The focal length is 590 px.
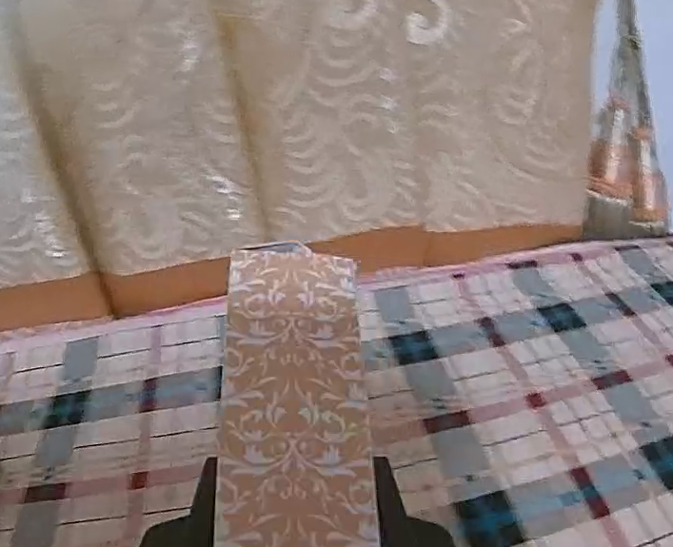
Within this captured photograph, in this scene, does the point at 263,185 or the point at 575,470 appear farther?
the point at 263,185

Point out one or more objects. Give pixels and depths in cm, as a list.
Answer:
- cream curtain (95,3): 24.2 cm
- patterned box (295,431): 9.0 cm

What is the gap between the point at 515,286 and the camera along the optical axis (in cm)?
32.4

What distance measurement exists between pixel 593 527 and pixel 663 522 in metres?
0.028

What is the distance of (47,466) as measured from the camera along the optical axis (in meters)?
0.221

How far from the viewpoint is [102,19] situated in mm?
247

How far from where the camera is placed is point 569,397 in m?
0.241

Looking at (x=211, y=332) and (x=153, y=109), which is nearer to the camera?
(x=153, y=109)

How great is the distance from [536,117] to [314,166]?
13.1 centimetres

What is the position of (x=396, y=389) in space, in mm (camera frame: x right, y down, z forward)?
(27, 51, 257)

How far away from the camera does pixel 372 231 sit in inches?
13.09

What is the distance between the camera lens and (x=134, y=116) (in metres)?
0.274

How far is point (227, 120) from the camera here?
283mm

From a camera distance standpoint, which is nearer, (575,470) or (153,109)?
(575,470)

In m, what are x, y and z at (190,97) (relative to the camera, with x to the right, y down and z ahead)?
(-0.070, -0.088, 0.274)

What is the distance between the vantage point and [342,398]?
0.311ft

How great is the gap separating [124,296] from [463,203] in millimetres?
205

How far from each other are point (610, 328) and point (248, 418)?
0.819 feet
